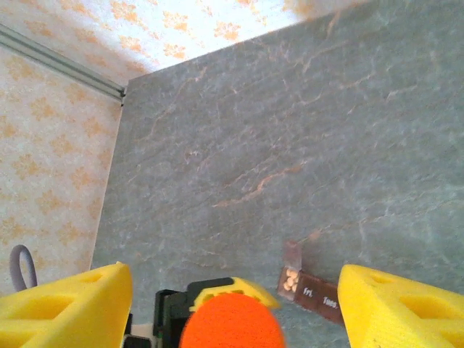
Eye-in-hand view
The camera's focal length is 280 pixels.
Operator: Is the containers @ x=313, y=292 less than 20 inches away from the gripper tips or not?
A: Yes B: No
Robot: A
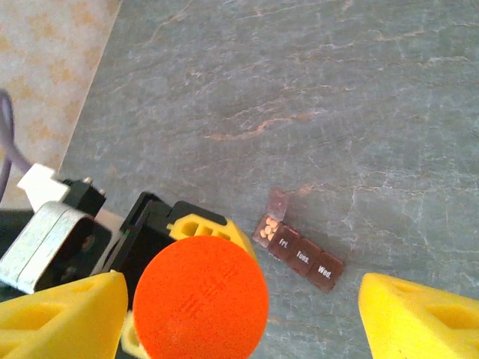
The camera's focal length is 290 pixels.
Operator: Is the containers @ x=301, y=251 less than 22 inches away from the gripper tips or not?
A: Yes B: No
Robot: A
